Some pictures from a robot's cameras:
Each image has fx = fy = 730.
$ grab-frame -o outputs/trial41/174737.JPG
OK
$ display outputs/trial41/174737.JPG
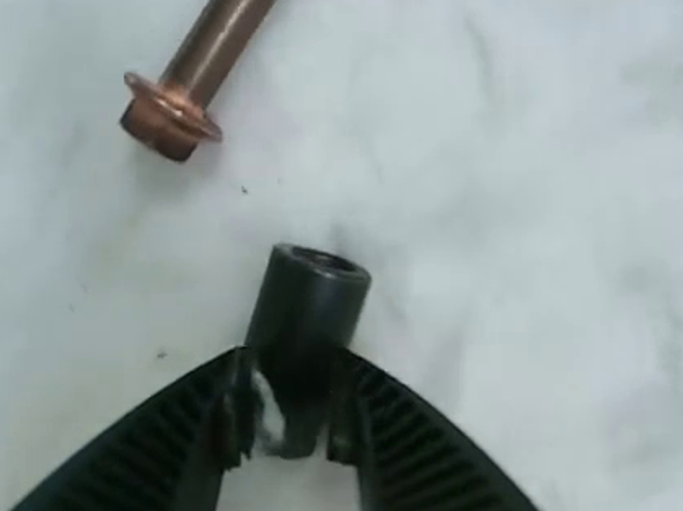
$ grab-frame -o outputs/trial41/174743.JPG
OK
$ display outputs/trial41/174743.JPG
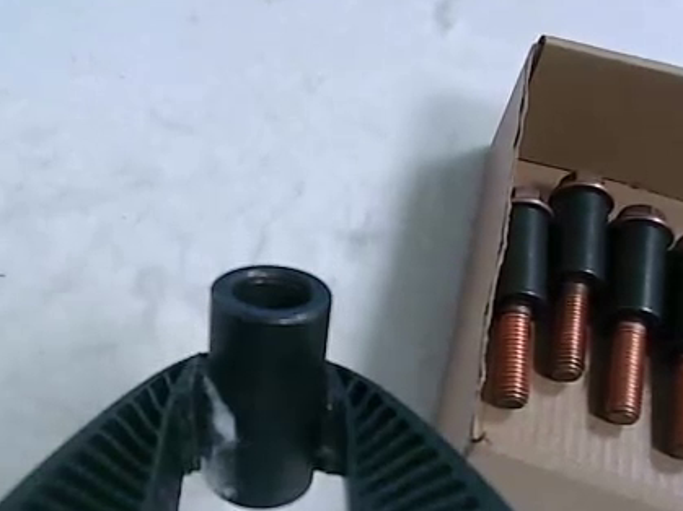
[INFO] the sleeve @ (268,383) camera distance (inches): 4.6
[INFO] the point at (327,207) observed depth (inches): 10.0
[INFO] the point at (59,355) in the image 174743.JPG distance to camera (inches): 8.2
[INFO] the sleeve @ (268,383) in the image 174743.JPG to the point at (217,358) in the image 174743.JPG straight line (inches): 0.4
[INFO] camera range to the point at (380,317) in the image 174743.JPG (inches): 9.0
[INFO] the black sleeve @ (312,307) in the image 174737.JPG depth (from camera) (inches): 4.5
